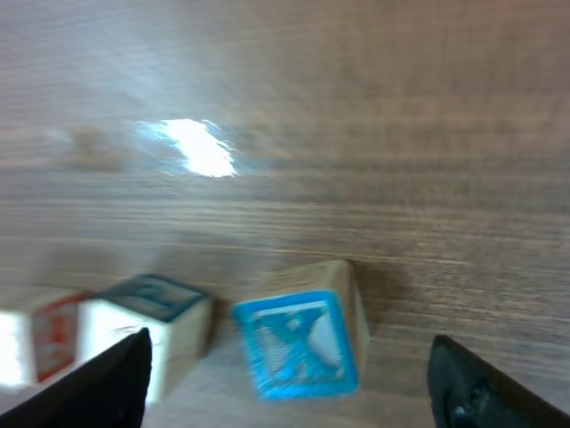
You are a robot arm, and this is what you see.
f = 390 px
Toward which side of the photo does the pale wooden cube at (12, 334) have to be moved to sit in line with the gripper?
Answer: right
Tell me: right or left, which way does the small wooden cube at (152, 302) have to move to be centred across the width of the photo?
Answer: right
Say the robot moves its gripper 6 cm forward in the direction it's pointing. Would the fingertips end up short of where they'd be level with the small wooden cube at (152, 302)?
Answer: no
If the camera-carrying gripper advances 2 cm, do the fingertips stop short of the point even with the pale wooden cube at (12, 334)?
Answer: yes
